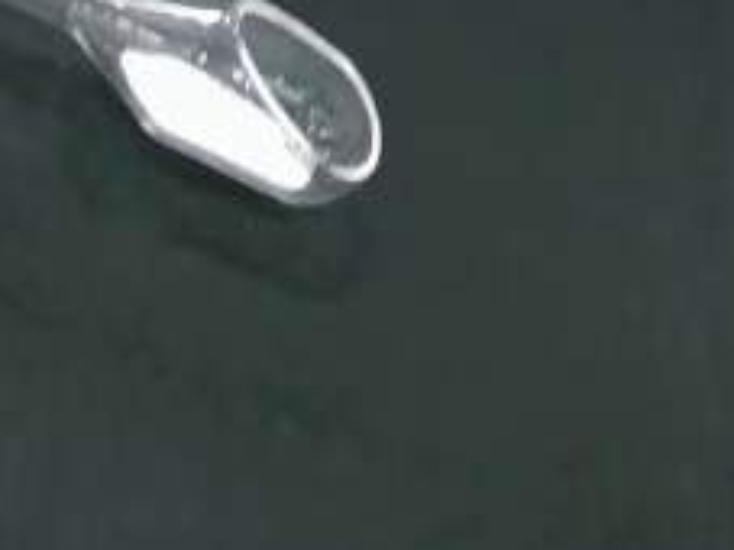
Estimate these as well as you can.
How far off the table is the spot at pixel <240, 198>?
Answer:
About 0.0 inches.
